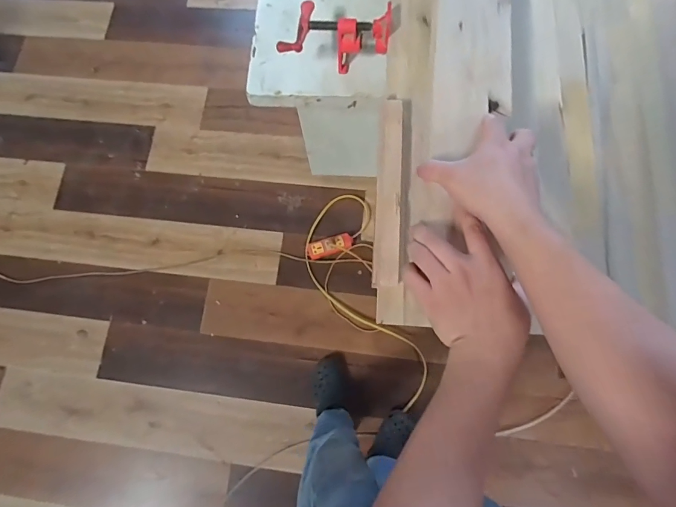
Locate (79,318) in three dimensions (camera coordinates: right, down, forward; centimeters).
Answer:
(-93.4, 23.5, 134.7)

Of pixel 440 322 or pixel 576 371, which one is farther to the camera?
pixel 440 322

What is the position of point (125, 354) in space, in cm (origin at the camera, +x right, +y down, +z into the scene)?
(-75.3, 35.7, 133.1)

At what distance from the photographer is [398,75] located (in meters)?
0.594

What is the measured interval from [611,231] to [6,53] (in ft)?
7.271

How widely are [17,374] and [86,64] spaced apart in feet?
4.012

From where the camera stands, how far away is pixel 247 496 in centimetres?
121.4

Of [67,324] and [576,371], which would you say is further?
[67,324]

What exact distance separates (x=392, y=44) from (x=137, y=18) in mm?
1527

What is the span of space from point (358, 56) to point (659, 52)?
46.6 centimetres

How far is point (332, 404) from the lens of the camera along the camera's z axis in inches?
47.54

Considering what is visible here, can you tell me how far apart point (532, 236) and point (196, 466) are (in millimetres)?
1335

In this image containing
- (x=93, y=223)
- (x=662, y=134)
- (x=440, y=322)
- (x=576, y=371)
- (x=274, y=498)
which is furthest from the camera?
(x=93, y=223)

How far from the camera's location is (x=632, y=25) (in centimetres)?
59.5

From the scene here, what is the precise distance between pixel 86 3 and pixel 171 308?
1401 mm

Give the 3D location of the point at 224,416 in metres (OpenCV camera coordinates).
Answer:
(-0.370, 0.531, 1.231)

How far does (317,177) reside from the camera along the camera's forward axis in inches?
56.13

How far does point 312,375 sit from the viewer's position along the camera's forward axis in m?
1.313

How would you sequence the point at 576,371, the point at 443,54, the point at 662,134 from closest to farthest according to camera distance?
1. the point at 576,371
2. the point at 443,54
3. the point at 662,134

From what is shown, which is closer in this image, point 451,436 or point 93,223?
point 451,436

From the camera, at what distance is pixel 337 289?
1335mm

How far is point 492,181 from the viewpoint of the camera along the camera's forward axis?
0.344 metres

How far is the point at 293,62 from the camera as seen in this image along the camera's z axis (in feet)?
2.281
